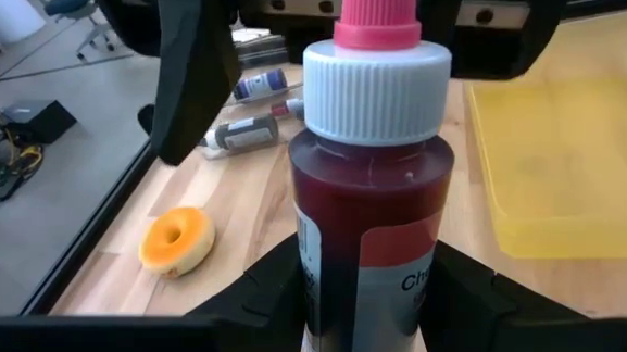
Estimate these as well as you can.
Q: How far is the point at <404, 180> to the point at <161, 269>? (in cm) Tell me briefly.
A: Somewhere around 36.0 cm.
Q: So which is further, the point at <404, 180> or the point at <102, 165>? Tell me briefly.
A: The point at <102, 165>, I'd say.
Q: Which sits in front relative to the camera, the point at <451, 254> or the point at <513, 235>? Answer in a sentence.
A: That would be the point at <451, 254>.
